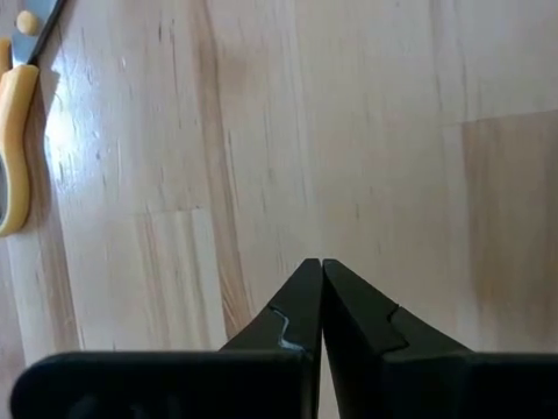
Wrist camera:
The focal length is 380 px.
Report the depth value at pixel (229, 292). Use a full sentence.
Along the camera's viewing axis, pixel (229, 292) is 0.154 meters out.
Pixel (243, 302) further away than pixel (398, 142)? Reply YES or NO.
YES.
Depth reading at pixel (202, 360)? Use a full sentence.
The z-distance from the camera to pixel (202, 360) is 0.034 meters.
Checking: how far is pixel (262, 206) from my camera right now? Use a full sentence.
The camera's distance to pixel (262, 206) comes out to 0.144 meters.
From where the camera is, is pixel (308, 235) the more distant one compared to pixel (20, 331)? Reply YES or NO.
NO.
